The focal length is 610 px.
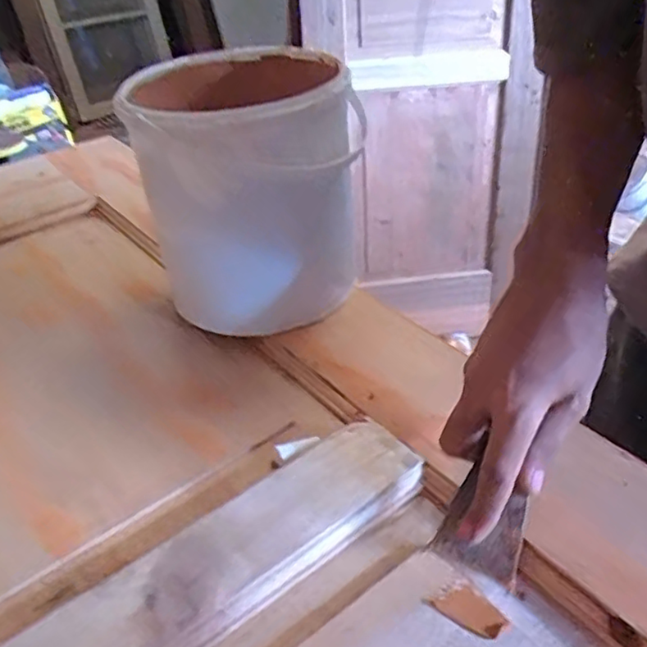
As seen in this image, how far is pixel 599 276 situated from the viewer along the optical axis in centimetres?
33.7

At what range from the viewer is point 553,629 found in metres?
0.32

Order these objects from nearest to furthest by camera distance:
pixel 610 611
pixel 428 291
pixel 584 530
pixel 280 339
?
1. pixel 610 611
2. pixel 584 530
3. pixel 280 339
4. pixel 428 291

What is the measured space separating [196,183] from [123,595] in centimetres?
28.8

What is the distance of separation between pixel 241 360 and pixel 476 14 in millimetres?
1342

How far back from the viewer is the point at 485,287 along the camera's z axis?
1834mm

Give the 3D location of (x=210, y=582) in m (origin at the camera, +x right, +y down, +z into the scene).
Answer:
(-0.063, 0.145, 0.342)

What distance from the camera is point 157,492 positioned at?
415 mm

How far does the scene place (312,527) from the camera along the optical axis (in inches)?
14.42

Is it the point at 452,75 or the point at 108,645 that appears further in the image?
the point at 452,75

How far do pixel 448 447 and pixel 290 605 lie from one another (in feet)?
0.42

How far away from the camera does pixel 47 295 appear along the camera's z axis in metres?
0.64

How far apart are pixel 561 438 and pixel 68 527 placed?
0.31m

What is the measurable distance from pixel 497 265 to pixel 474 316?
170mm

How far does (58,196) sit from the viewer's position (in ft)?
2.58

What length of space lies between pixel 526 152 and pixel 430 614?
1555 millimetres

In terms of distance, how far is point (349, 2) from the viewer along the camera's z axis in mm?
1461

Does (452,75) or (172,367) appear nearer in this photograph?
(172,367)

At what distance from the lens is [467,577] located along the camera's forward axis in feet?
1.12

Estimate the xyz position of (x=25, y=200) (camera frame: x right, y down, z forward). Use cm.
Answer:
(-37.5, -15.5, 77.8)

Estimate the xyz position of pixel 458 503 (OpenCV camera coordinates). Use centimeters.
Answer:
(8.0, 10.6, 36.1)

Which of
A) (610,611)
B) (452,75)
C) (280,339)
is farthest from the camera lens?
(452,75)

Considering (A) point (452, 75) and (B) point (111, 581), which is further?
(A) point (452, 75)
